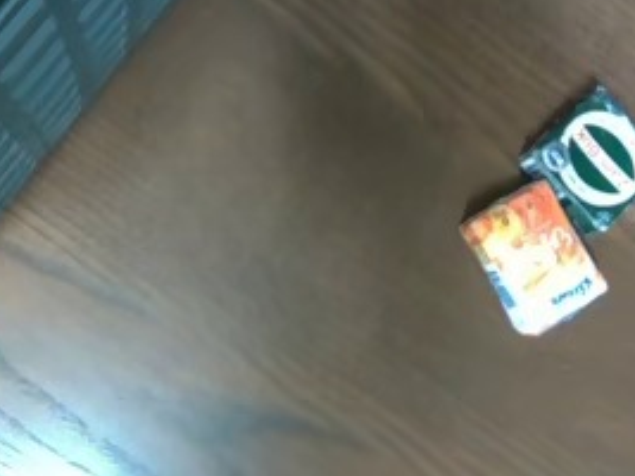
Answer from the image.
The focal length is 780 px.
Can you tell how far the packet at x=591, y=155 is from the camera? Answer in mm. I'd say 449 mm.
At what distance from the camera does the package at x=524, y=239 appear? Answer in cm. Roughly 42.9 cm.
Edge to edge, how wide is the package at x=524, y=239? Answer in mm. Around 55 mm across.
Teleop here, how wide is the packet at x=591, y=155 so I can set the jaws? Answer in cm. I'd put it at 6.1 cm.
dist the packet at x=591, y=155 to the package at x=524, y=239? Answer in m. 0.069 m or so.
